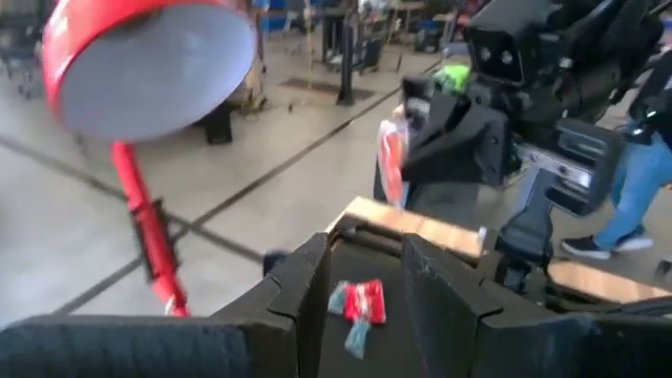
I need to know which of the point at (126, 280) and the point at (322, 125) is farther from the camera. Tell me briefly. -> I'd go with the point at (322, 125).
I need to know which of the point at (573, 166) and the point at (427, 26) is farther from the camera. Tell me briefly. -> I'd go with the point at (427, 26).
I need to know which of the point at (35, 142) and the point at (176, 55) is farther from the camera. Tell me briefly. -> I'd go with the point at (35, 142).
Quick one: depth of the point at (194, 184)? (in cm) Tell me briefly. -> That's 270 cm.
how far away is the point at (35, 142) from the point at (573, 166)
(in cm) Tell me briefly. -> roughly 434 cm
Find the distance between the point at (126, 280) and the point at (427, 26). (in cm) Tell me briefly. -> Around 570 cm.
